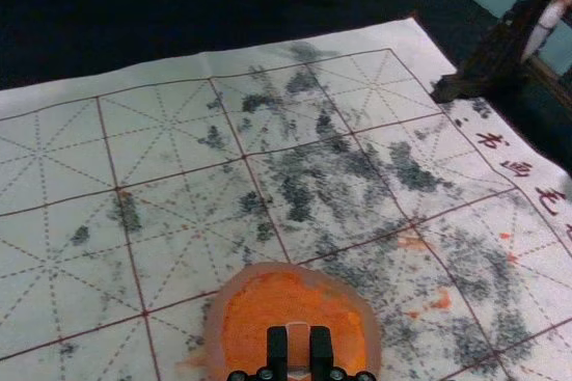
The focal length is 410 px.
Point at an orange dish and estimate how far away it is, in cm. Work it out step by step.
Pixel: (251, 317)
Edge pixels: (203, 329), (374, 314)
Apparent size = sqrt((374 - 203)^2 + (329 - 314)^2) = 172 px
Actual size: about 10.3 cm
Depth = focal length * actual size / apparent size = 410 * 10.3 / 172 = 24.6 cm
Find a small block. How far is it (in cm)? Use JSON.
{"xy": [299, 352], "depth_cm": 15.0}
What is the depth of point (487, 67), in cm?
36.5
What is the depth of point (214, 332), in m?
0.230
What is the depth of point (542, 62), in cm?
33.4
